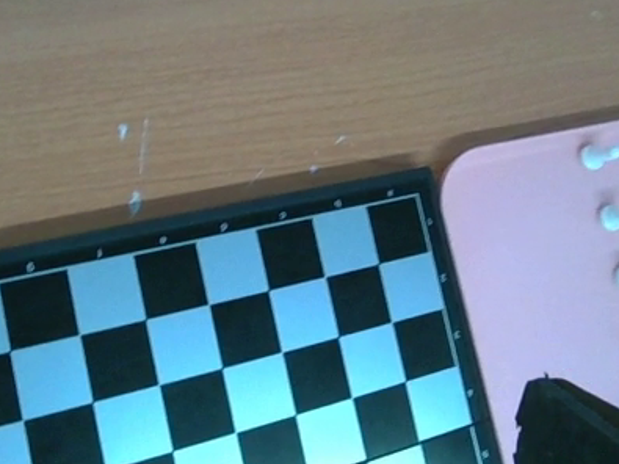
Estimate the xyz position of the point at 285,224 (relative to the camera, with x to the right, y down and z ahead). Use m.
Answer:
(-0.013, -0.004, 0.319)

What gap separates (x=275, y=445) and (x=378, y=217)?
0.424ft

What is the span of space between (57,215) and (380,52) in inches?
8.17

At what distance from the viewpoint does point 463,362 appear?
13.77 inches

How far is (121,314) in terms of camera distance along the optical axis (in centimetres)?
28.6

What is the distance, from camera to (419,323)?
34.2 centimetres

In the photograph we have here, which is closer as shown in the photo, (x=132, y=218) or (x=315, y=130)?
(x=132, y=218)

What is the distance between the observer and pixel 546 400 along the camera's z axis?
0.093 metres

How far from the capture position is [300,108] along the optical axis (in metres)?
0.345

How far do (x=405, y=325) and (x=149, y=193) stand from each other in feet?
0.500

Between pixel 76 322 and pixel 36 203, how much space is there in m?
0.064

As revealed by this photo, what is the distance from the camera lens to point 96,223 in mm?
301

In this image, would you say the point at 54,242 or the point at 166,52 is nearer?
the point at 54,242

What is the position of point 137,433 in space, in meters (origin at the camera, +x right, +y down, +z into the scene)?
(-0.081, 0.094, 0.284)

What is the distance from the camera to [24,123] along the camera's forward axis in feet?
0.956

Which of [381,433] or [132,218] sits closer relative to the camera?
[132,218]

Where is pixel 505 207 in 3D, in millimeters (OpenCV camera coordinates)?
(116, -15, 384)

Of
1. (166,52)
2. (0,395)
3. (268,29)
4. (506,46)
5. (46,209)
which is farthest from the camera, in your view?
(506,46)

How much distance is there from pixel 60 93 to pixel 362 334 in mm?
201

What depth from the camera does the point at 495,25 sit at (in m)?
0.398

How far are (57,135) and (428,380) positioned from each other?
0.233 m

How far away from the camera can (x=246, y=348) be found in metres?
0.306

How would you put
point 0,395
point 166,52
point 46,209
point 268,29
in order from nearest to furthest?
1. point 0,395
2. point 46,209
3. point 166,52
4. point 268,29
